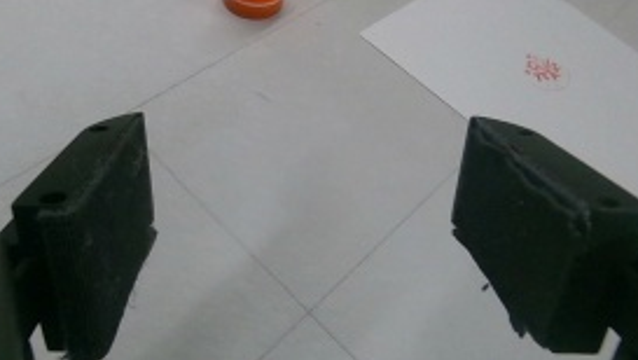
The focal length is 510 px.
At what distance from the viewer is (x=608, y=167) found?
0.201 m

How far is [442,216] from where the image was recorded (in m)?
0.173

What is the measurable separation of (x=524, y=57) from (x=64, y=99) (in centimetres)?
18.7

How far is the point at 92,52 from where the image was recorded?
182 millimetres

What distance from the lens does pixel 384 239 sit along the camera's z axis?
0.163m

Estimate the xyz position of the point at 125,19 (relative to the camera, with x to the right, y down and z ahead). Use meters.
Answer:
(-0.076, -0.063, 0.195)

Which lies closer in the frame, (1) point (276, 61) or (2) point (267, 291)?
(2) point (267, 291)

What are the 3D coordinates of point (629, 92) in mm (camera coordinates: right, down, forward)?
(131, -37, 228)

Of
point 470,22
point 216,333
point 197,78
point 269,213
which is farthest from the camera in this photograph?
point 470,22

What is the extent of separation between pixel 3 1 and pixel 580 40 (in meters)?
0.246

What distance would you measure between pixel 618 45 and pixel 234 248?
204mm

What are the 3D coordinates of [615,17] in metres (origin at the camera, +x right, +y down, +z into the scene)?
(0.141, -0.077, 0.258)

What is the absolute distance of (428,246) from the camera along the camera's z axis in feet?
0.541

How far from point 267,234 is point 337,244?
0.072ft

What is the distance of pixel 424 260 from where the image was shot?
0.162 m

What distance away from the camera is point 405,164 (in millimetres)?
182

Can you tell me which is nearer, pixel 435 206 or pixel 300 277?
pixel 300 277

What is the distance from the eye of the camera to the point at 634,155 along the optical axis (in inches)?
8.14

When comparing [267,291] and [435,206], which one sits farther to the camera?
[435,206]

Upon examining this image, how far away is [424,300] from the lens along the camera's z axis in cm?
15.4

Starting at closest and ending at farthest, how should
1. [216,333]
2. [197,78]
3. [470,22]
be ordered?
[216,333] → [197,78] → [470,22]

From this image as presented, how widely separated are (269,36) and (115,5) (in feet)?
0.206
